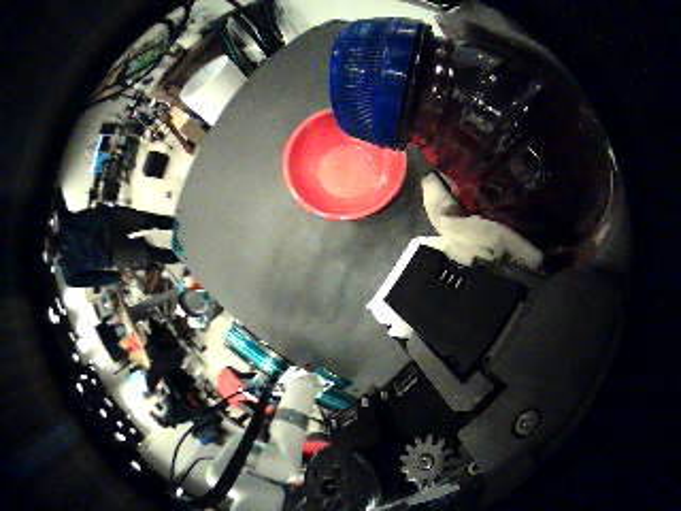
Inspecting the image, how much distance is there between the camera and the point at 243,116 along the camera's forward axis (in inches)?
10.40

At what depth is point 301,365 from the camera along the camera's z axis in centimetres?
31.8

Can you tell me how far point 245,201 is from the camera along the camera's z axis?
286 mm

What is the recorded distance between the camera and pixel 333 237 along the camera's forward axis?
27.2 centimetres

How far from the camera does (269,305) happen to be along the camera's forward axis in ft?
1.005

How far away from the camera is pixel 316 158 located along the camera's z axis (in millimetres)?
239

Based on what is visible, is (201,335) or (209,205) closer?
(209,205)

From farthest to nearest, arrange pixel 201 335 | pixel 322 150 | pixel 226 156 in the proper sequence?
1. pixel 201 335
2. pixel 226 156
3. pixel 322 150

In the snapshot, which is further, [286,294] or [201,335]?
[201,335]

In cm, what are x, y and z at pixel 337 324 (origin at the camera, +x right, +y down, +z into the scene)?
(-0.5, 13.6, 29.2)

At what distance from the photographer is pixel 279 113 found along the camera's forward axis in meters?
0.255

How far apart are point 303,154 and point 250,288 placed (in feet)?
0.892

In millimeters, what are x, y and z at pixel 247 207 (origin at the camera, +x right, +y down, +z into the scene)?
(-179, -87, 287)

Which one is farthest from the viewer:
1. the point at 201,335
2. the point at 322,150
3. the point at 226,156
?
the point at 201,335

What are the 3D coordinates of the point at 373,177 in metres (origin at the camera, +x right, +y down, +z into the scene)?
(0.051, -0.114, 0.234)

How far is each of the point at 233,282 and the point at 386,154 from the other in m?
0.379

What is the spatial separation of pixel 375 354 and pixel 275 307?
22.0cm

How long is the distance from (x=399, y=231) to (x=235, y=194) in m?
0.321

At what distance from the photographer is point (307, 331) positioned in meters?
0.302

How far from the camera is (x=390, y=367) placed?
29.0cm

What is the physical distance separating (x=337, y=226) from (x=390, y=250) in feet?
0.314

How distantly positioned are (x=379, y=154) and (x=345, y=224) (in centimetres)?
12.4
